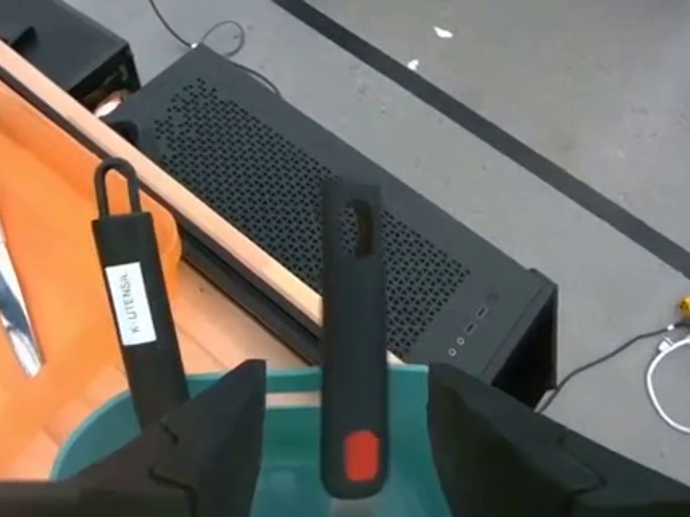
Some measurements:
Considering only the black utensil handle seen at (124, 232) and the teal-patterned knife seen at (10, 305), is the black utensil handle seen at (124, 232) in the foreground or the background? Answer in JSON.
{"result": "the foreground"}

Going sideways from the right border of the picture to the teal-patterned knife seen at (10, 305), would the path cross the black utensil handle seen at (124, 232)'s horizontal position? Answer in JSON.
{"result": "yes"}

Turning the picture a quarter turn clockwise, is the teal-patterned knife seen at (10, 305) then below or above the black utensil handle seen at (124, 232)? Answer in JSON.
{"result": "above"}

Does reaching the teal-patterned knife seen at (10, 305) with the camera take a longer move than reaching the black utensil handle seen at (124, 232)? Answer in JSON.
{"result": "yes"}

